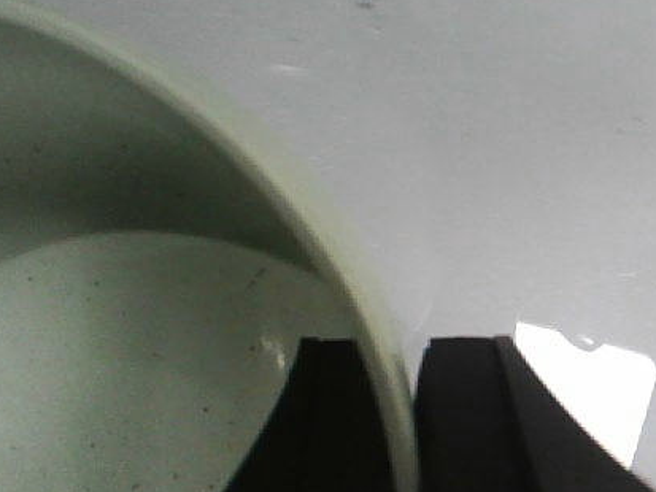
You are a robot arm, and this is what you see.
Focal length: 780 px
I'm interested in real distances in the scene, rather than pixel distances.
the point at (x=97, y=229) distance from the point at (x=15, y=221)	1.6 centimetres
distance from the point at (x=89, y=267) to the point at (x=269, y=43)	7.7 centimetres
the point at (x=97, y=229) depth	17.5 centimetres
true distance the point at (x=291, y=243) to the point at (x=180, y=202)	2.6 centimetres
